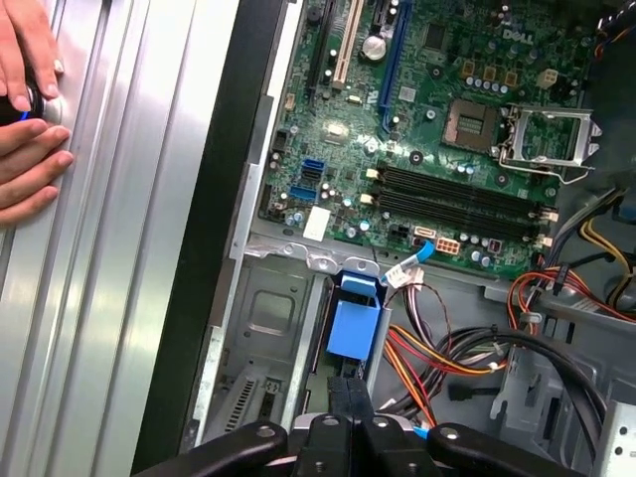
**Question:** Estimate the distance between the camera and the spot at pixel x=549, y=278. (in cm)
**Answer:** That's 30.4 cm.

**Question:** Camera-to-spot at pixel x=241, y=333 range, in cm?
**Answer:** I'd estimate 34.7 cm.

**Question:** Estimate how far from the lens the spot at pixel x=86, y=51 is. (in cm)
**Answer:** 34.5 cm, roughly.

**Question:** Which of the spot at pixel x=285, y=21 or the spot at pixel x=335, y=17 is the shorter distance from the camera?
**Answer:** The spot at pixel x=285, y=21 sits closer.

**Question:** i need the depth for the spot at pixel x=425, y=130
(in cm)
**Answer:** 33.4 cm from the camera.

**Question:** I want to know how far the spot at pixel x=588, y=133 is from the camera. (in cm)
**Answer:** Somewhere near 30.9 cm.

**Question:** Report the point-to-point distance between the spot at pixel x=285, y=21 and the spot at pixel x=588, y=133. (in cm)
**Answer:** It's about 26.4 cm.

